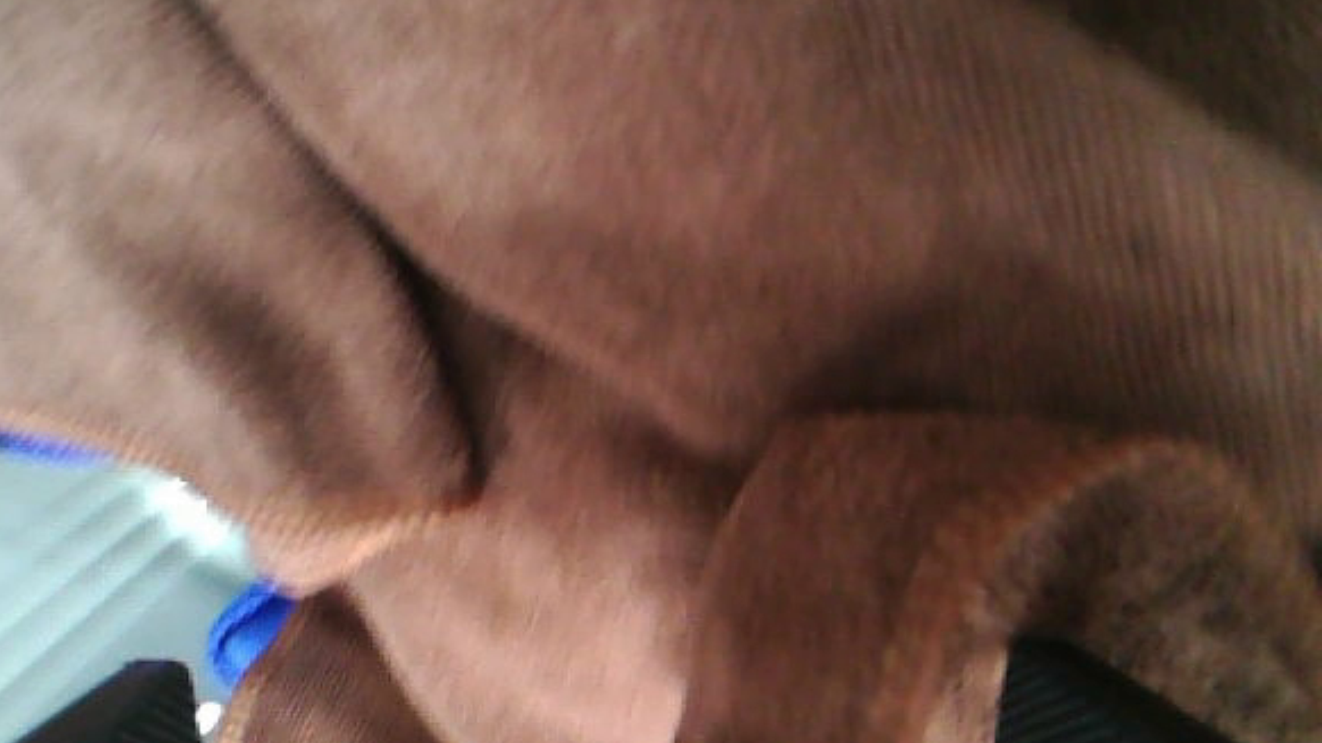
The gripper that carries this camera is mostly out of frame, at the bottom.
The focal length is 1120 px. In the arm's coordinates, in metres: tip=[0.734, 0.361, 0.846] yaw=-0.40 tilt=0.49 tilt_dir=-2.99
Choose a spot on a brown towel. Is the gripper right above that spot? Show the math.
Brown towel: at (616, 398)
Where the gripper would land: (682, 566)
Offset right in the picture ~ -0.012 m
Offset up in the picture ~ 0.020 m
Picture right, in the arm's axes = (cos(yaw), sin(yaw)) = (cos(-0.40), sin(-0.40)) = (0.921, -0.389)
Picture up, in the arm's axes = (-sin(yaw), cos(yaw)) = (0.389, 0.921)
Move = offset right * picture right + offset up * picture up = -0.012 * (0.921, -0.389) + 0.020 * (0.389, 0.921) = (-0.003, 0.023) m
Goal = tip + move = (0.734, 0.361) + (-0.003, 0.023) = (0.731, 0.384) m
Distance to move = sqrt((-0.003)**2 + 0.023**2) = 0.023 m
Lined up (within 0.02 m)? 0.023 >= 0.02, so no
